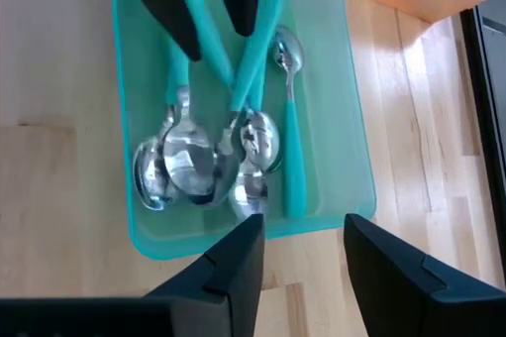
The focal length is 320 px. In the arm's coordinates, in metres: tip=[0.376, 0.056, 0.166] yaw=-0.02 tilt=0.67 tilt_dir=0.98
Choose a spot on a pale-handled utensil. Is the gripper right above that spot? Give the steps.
Pale-handled utensil: pixel (286, 44)
Where the gripper would land: (213, 237)
Gap right in the image ≈ 0.058 m
Gap up in the image ≈ 0.182 m
Image right, in the arm's axes = (cos(yaw), sin(yaw)) = (cos(-0.02), sin(-0.02)) = (1.000, -0.020)
Image up, in the arm's axes = (-sin(yaw), cos(yaw)) = (0.020, 1.000)
Move = gap right × image right + gap up × image up = 0.058 × (1.000, -0.020) + 0.182 × (0.020, 1.000) = (0.062, 0.181) m
New position = tip + move = (0.376, 0.056) + (0.062, 0.181) = (0.438, 0.237) m
Distance to move = √(0.062² + 0.181²) = 0.191 m
Lined up (within 0.02 m)? 0.191 ≥ 0.02, so no
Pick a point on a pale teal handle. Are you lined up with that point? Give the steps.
Pale teal handle: pixel (214, 53)
Where the gripper would land: (213, 237)
Gap right in the image ≈ -0.011 m
Gap up in the image ≈ 0.149 m
Image right, in the arm's axes = (cos(yaw), sin(yaw)) = (cos(-0.02), sin(-0.02)) = (1.000, -0.020)
Image up, in the arm's axes = (-sin(yaw), cos(yaw)) = (0.020, 1.000)
Move = gap right × image right + gap up × image up = -0.011 × (1.000, -0.020) + 0.149 × (0.020, 1.000) = (-0.008, 0.149) m
New position = tip + move = (0.376, 0.056) + (-0.008, 0.149) = (0.368, 0.205) m
Distance to move = √((-0.008)² + 0.149²) = 0.149 m
Lined up (within 0.02 m)? 0.149 ≥ 0.02, so no
